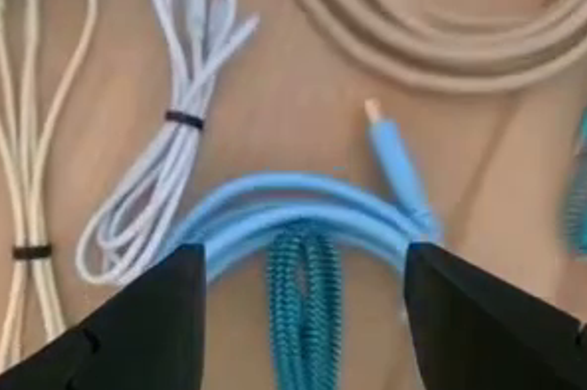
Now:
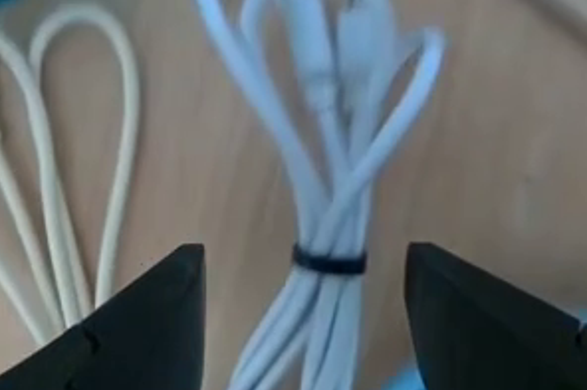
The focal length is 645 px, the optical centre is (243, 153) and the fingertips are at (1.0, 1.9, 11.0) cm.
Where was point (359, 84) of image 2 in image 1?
[217, 31]
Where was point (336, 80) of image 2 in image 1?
[205, 26]
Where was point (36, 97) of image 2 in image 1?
[34, 11]
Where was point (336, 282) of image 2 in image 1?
[186, 129]
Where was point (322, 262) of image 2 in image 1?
[181, 116]
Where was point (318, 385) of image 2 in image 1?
[162, 191]
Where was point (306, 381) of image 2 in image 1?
[157, 189]
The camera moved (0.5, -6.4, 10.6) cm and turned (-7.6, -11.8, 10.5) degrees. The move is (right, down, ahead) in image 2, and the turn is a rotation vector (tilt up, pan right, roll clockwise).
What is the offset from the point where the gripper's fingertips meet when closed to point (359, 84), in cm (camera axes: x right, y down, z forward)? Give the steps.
Same point in image 1: (217, 31)
Lens distortion: small
Without the rotation = (217, 31) rotated by (7.6, 11.8, -10.5) degrees = (321, -67)
Disparity in y = -67 − 84 = -151 px
Pixels from centre = -67 − 153 = -220 px
Depth = (focal length × move down − pixels from centre × move ahead) ÷ disparity = (645 × (-6.4) − (-220) × 10.6) ÷ (-151) = (-4128 − (-2332)) ÷ (-151) = -1796 ÷ (-151) = 11.9 cm
Right of the camera = (x − centre x) × depth ÷ focal length = (359 − 243) × 11.9 ÷ 645 = 2.1 cm
Down from the camera = (y − centre y) × depth ÷ focal length = (84 − 153) × 11.9 ÷ 645 = -1.3 cm
From the fingertips = (right, down, depth) − fingertips = (2.1, -1.3, 11.9) − (1.0, 1.9, 11.0) = (1.1, -3.2, 0.9) cm
Is that point where the fingertips would close? no
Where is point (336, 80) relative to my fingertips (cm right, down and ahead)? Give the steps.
Same point in image 1: (205, 26)
Lens distortion: small
Without the rotation = (205, 26) rotated by (7.6, 11.8, -10.5) degrees = (307, -69)
Disparity in y = -69 − 80 = -149 px
Pixels from centre = -69 − 153 = -222 px
Depth = (focal length × move down − pixels from centre × move ahead) ÷ disparity = (645 × (-6.4) − (-222) × 10.6) ÷ (-149) = (-4128 − (-2353.2)) ÷ (-149) = -1774.8 ÷ (-149) = 11.9 cm
Right of the camera = (x − centre x) × depth ÷ focal length = (336 − 243) × 11.9 ÷ 645 = 1.7 cm
Down from the camera = (y − centre y) × depth ÷ focal length = (80 − 153) × 11.9 ÷ 645 = -1.3 cm
From the fingertips = (right, down, depth) − fingertips = (1.7, -1.3, 11.9) − (1.0, 1.9, 11.0) = (0.7, -3.2, 0.9) cm
Is that point where the fingertips would close? no
